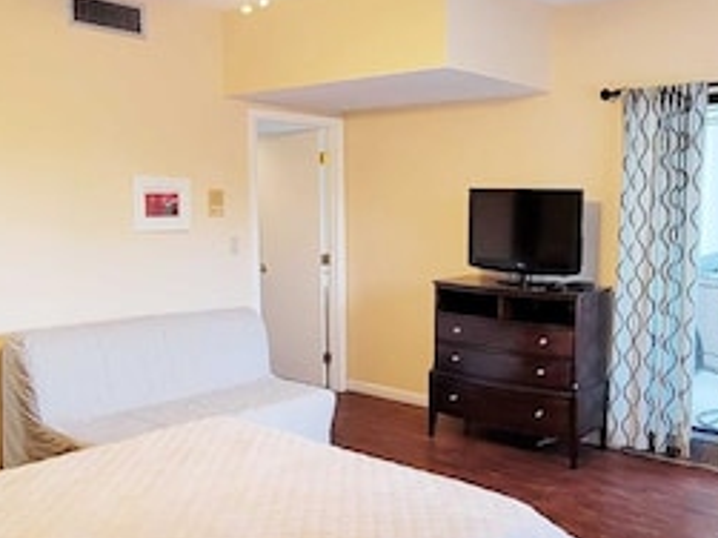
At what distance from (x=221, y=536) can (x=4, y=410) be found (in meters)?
2.38

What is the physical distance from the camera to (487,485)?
3.70 m

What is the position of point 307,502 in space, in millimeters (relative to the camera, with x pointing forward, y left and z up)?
(1995, 124, -619)

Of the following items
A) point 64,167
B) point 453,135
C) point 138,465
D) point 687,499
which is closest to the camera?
point 138,465

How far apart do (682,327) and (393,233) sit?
7.00ft

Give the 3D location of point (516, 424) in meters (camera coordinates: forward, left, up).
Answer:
(4.08, -0.90, -0.88)

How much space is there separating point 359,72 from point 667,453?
8.74 ft

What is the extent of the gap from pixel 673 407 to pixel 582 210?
1204mm

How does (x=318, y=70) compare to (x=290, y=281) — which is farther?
(x=290, y=281)

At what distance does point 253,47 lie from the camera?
444cm

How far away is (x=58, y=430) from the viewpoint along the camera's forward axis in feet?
11.4

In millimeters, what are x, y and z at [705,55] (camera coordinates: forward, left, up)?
(3759, -1845, 1127)

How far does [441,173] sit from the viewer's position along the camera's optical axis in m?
4.92

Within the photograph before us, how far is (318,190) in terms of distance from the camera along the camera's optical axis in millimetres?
5505

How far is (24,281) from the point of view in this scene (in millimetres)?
3892

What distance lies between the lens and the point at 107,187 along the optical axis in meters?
4.15

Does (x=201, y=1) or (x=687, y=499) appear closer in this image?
(x=687, y=499)

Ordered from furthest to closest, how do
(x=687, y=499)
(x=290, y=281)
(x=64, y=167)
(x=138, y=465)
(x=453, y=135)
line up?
(x=290, y=281), (x=453, y=135), (x=64, y=167), (x=687, y=499), (x=138, y=465)

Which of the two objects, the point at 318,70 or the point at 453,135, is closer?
the point at 318,70

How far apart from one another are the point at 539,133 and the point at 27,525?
349 cm

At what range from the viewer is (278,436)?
260 cm

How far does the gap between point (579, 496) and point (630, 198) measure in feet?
5.31

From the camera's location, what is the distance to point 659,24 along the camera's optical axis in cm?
391
